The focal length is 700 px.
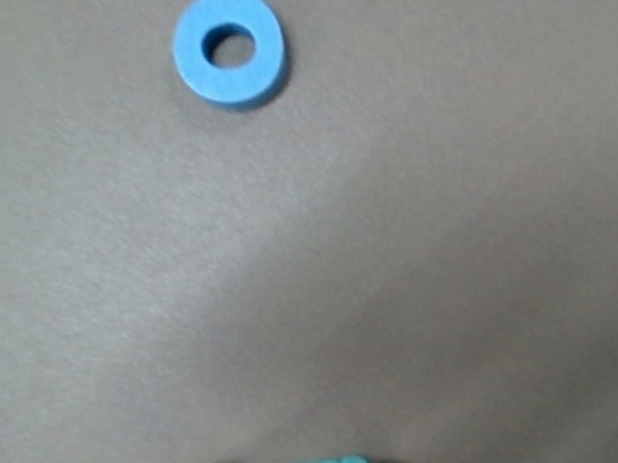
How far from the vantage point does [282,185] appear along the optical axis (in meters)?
0.16

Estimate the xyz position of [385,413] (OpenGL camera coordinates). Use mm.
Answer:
(18, -42, -159)

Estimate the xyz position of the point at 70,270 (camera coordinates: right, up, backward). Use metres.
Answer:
(-0.055, -0.009, -0.164)

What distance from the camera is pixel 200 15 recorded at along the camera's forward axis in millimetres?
156

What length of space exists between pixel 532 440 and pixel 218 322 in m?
0.08

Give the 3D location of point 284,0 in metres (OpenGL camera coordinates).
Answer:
(-0.005, 0.054, -0.164)

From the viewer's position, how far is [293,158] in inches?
6.39

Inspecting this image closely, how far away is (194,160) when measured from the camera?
16.3 centimetres

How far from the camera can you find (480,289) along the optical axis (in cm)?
15.9

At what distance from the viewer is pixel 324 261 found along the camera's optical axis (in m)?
0.16

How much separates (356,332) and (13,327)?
79 millimetres

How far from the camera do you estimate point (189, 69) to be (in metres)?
0.16

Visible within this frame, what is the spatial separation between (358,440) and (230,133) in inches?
3.02

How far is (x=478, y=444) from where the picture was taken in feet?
0.52

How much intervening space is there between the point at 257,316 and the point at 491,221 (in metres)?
0.06

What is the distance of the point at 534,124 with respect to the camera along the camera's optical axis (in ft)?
0.53

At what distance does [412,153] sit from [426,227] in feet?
0.06

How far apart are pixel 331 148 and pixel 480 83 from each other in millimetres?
38
